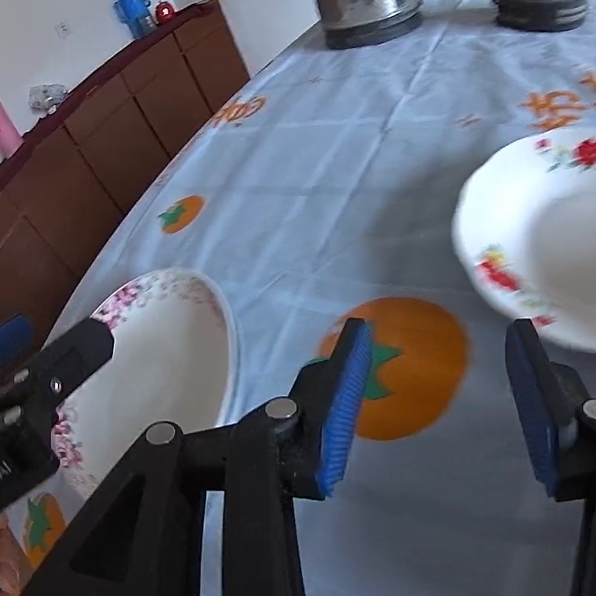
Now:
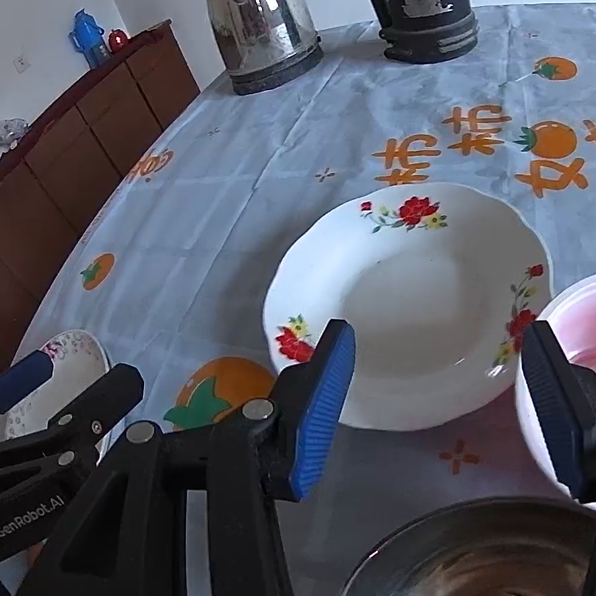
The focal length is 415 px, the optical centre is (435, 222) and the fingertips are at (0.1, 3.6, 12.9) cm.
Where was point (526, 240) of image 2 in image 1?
out of view
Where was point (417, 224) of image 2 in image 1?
[593, 165]
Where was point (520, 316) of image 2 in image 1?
out of view
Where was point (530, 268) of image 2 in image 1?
out of view
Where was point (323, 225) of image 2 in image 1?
[501, 159]
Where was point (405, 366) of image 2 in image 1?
out of view
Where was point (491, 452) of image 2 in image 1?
out of view
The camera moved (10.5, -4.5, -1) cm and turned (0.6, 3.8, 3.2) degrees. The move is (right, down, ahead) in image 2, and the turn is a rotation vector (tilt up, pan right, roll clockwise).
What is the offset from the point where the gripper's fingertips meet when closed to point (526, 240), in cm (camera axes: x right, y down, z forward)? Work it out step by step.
Match in image 1: out of view, so can't triangulate
Depth ~ 25.1 cm
Right of the camera = (x - centre x) * depth / focal length = (526 - 435) * 25.1 / 415 = 5.5 cm
Down from the camera = (y - centre y) * depth / focal length = (240 - 222) * 25.1 / 415 = 1.1 cm
From the fingertips = (right, down, depth) - fingertips = (5.5, 1.1, 25.1) - (0.1, 3.6, 12.9) = (5.4, -2.5, 12.2) cm
Would the fingertips close on that exact spot? no
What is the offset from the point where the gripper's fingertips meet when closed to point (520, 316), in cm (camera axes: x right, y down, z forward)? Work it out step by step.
Match in image 1: out of view, so can't triangulate
Depth ~ 22.4 cm
Right of the camera ~ 4.7 cm
Down from the camera ~ 5.2 cm
From the fingertips = (right, down, depth) - fingertips = (4.7, 5.2, 22.4) - (0.1, 3.6, 12.9) = (4.6, 1.6, 9.5) cm
Would the fingertips close on that exact spot? no
